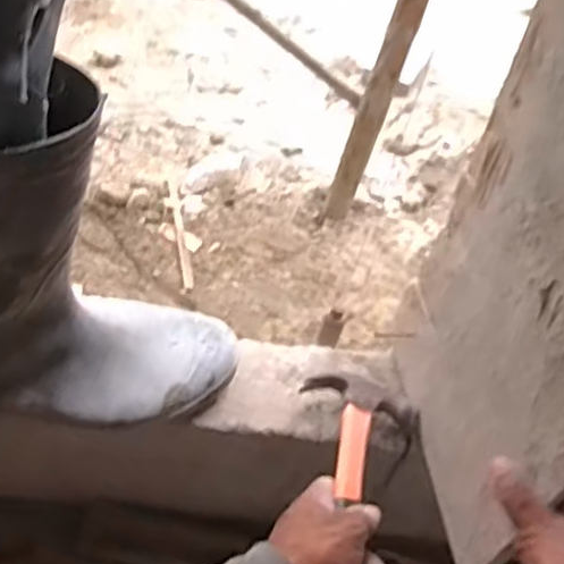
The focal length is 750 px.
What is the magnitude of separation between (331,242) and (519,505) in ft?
2.456

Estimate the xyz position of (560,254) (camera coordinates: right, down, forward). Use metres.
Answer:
(0.163, -0.018, 0.474)

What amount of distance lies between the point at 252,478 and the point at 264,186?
63.8 centimetres

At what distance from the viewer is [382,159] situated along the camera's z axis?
4.440ft

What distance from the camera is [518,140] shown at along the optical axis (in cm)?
52.3

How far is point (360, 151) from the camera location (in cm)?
112.6

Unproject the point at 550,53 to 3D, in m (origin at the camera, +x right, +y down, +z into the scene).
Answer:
(0.164, -0.143, 0.483)

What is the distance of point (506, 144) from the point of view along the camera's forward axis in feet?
1.772

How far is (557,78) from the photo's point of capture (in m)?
0.472

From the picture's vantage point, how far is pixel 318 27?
1.645 metres

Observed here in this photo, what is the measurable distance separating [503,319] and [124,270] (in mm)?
660

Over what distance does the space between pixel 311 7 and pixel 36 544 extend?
135.5cm

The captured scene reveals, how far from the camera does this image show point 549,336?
48.1cm

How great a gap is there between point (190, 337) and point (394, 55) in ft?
1.869

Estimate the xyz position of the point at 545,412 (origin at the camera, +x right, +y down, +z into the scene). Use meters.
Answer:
(0.157, 0.077, 0.488)

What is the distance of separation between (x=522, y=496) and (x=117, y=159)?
92.6 cm

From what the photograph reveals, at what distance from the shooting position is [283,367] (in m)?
0.717

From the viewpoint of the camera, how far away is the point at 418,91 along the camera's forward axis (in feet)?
5.018
